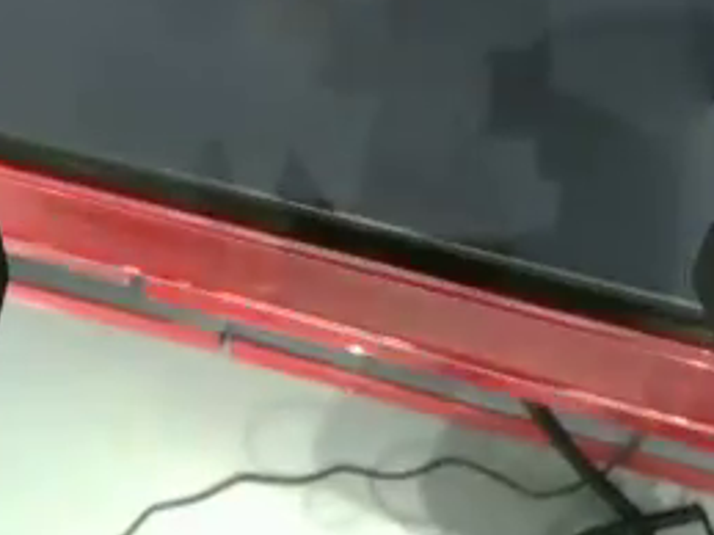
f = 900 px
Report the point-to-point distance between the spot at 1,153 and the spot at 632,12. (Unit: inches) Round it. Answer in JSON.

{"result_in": 7}

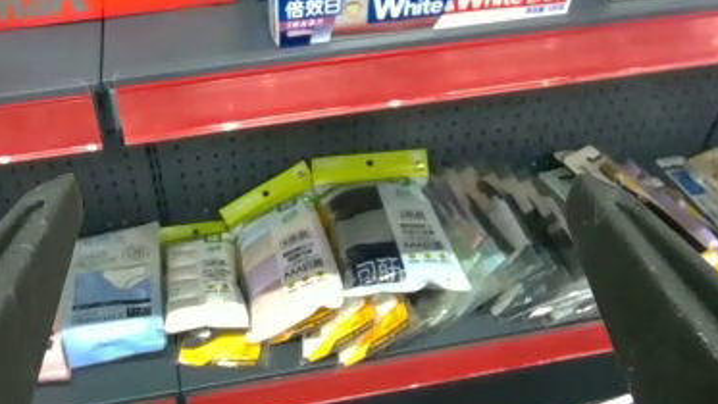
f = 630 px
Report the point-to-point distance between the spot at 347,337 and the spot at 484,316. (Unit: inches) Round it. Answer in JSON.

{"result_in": 7}

